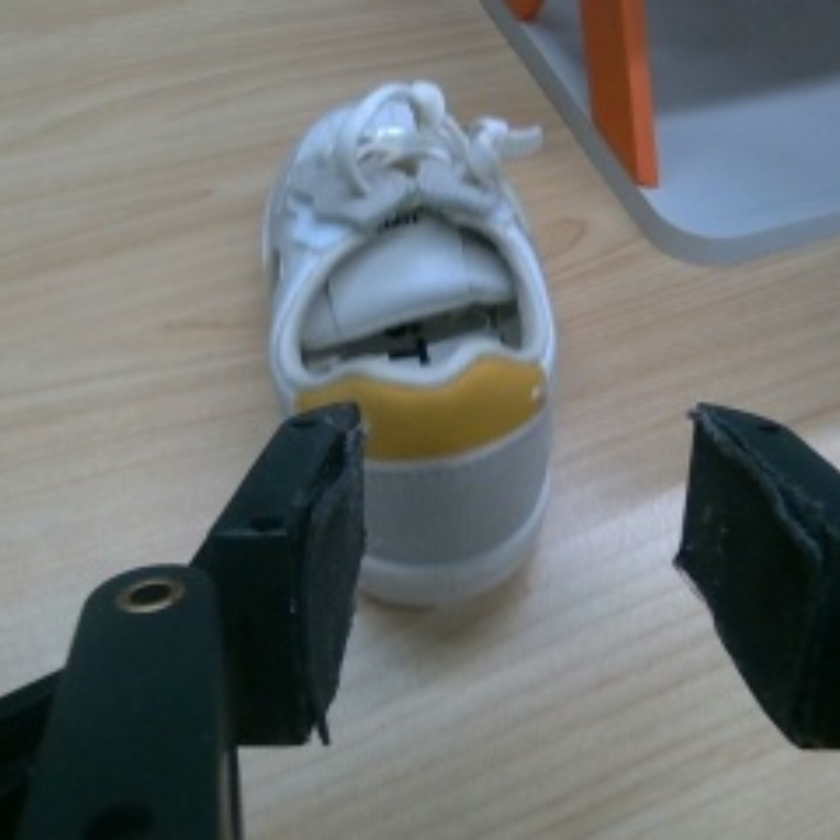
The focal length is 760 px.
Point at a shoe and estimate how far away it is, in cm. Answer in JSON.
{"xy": [411, 330], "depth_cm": 17.2}
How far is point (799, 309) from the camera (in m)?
0.24
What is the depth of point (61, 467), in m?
0.21
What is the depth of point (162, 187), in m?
0.27
